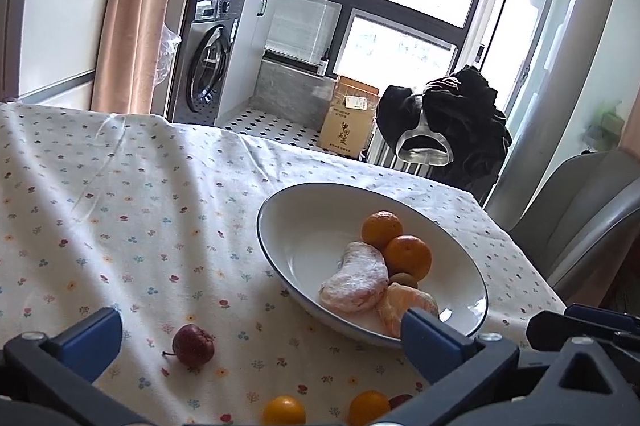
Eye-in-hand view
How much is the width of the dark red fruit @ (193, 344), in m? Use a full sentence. The dark red fruit @ (193, 344) measures 0.03 m across.
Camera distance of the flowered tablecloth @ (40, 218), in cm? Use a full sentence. The distance from the camera to the flowered tablecloth @ (40, 218) is 31 cm.
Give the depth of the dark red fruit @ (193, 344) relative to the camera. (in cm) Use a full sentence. The distance between the lens and the dark red fruit @ (193, 344) is 24 cm.
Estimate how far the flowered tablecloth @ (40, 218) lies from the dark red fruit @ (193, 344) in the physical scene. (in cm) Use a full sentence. Measured point to point, the dark red fruit @ (193, 344) and the flowered tablecloth @ (40, 218) are 17 cm apart.
